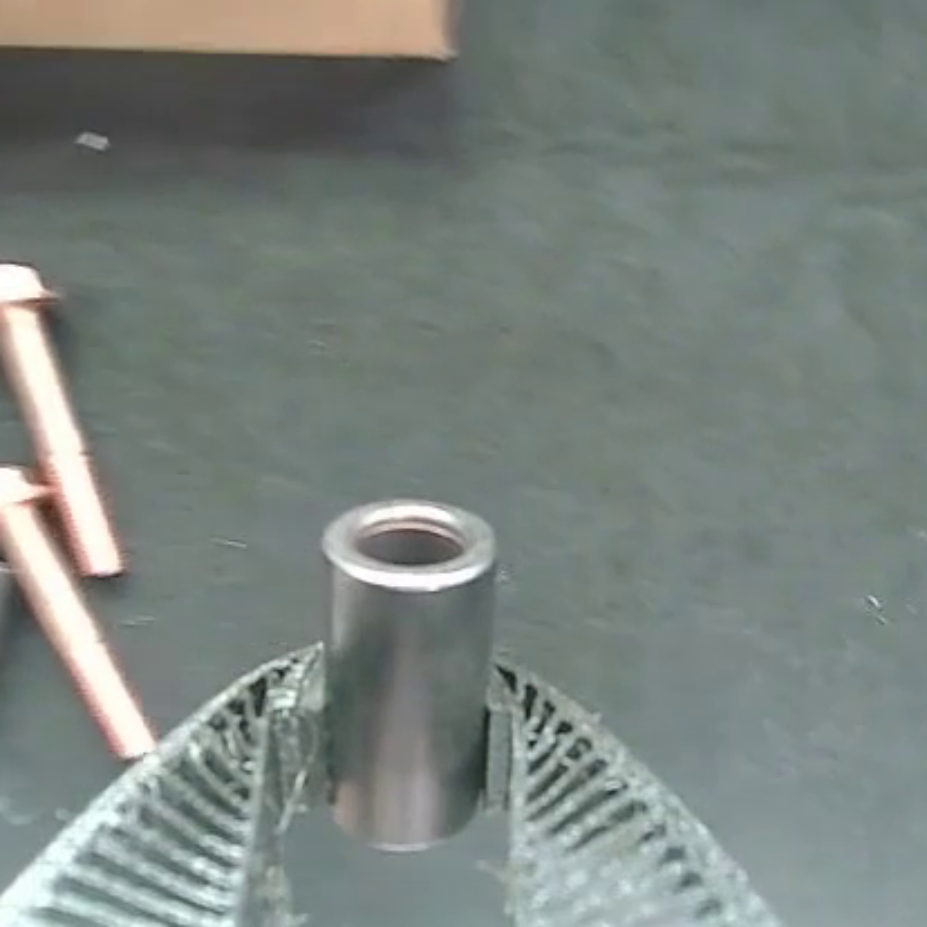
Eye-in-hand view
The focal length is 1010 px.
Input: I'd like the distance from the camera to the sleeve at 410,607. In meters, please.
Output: About 0.11 meters.
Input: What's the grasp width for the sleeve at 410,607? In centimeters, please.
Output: Probably around 2 centimeters.
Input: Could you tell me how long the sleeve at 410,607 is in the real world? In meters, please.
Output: It measures roughly 0.04 meters.
